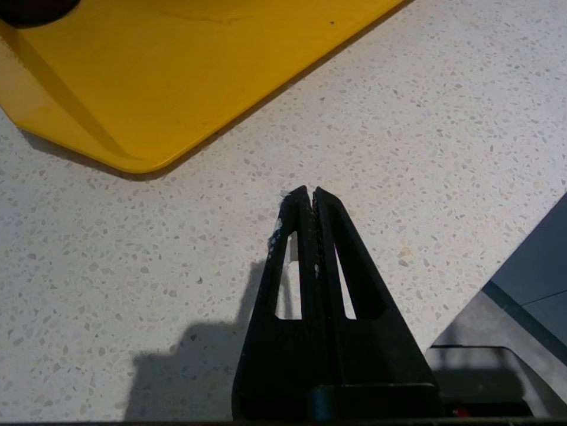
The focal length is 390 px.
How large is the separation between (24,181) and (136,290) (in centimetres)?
10.0

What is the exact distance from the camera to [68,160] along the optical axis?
0.233 meters

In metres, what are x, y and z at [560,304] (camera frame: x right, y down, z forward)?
(0.612, 0.202, 0.857)

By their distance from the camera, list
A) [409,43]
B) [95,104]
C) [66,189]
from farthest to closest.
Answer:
[409,43] → [95,104] → [66,189]

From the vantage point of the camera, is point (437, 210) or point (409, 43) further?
point (409, 43)

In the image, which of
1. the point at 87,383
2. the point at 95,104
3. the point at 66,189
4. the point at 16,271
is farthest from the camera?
the point at 95,104

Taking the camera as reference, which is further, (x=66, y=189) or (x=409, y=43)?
(x=409, y=43)

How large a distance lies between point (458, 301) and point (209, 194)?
14.8cm

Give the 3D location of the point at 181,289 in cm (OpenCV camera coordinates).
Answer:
(-5.4, 4.0, 20.2)

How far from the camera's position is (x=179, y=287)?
20.2 cm

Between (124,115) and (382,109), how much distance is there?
0.551 ft

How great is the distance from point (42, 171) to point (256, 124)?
0.133 m

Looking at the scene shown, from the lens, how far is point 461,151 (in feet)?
0.800

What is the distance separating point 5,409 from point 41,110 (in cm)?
15.6

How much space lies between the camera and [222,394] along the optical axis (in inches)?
6.99

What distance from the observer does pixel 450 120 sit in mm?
254

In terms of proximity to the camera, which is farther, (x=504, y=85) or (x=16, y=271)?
(x=504, y=85)

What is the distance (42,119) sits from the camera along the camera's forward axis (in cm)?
21.6

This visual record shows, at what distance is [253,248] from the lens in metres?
0.213

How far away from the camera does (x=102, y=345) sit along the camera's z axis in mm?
188

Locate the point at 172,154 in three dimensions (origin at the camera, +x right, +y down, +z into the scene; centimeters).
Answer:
(-6.4, -3.4, 22.3)

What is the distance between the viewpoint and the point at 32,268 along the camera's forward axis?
20.4cm

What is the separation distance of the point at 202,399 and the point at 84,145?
151mm
